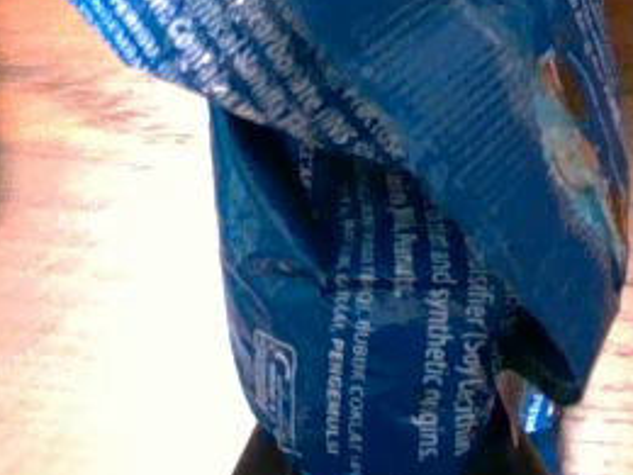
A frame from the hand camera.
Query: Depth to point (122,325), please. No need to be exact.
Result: 0.12 meters
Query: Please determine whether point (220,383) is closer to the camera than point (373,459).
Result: no
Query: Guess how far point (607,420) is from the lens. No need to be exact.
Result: 0.11 meters
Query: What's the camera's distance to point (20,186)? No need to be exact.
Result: 0.11 meters
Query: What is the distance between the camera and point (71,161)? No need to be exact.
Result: 0.11 meters
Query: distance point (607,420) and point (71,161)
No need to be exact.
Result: 0.08 meters
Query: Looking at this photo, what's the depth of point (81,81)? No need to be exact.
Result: 0.11 meters
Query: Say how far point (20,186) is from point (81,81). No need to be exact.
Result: 0.02 meters
